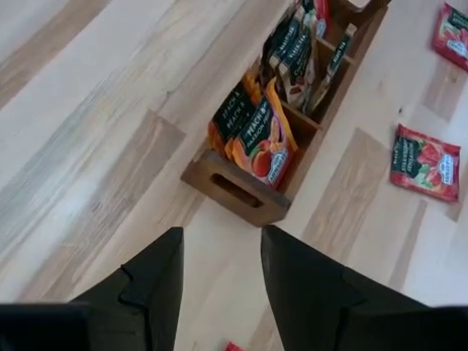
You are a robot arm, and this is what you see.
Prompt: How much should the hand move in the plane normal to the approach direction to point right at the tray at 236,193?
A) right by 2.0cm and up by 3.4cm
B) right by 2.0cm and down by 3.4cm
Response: B

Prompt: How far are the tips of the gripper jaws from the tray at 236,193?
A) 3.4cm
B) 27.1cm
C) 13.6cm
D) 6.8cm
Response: C

